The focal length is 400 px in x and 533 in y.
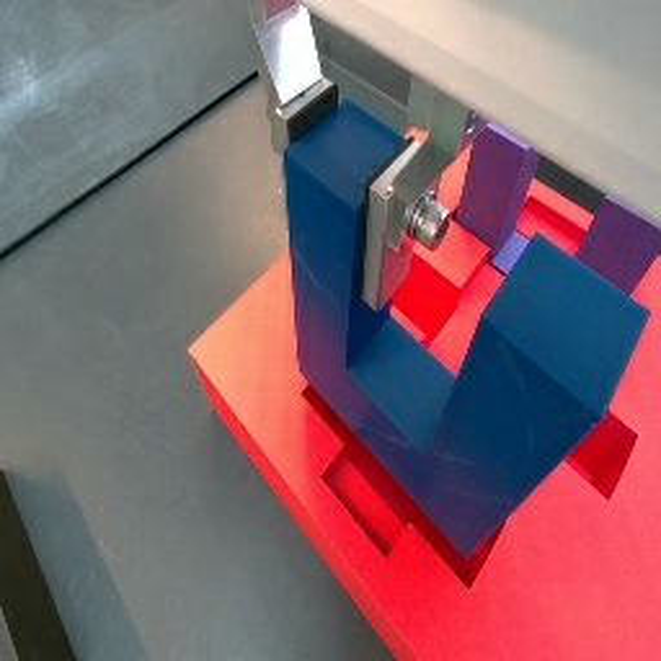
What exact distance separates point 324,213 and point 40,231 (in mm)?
343

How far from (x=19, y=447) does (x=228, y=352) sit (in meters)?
0.161

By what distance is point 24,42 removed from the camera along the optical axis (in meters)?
0.349

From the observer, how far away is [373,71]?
1.381 ft

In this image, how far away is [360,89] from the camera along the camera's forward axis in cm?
42.2

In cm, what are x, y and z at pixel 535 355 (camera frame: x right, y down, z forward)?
(5.0, 0.4, 9.4)

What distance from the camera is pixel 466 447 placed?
130 millimetres

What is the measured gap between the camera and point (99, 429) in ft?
0.880

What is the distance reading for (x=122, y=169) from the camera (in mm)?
385

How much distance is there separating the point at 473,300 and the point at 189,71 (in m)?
0.340

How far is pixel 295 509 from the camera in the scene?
0.215 meters

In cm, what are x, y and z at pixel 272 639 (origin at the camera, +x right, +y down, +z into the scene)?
(-2.7, 12.3, 21.1)

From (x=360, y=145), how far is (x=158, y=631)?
212 millimetres

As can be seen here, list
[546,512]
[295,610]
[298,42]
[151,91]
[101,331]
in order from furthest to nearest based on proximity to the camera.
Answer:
[151,91] > [101,331] > [295,610] > [546,512] > [298,42]

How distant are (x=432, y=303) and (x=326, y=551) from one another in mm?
136

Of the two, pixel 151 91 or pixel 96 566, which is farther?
pixel 151 91

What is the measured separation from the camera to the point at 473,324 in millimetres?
240

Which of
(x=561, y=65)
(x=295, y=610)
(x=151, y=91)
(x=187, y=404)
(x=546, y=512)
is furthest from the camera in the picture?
(x=151, y=91)

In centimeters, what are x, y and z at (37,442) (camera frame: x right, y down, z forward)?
(-19.1, 5.6, 26.6)

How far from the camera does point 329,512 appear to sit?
18.6 centimetres

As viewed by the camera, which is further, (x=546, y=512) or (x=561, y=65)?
(x=546, y=512)

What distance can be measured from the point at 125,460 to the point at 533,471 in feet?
0.785

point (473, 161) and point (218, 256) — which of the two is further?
point (218, 256)
